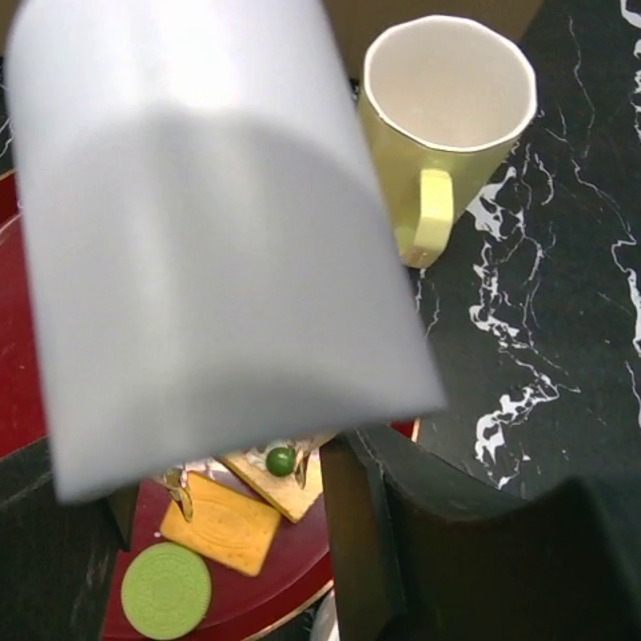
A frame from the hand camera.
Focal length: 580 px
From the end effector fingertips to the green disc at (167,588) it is 18 cm.
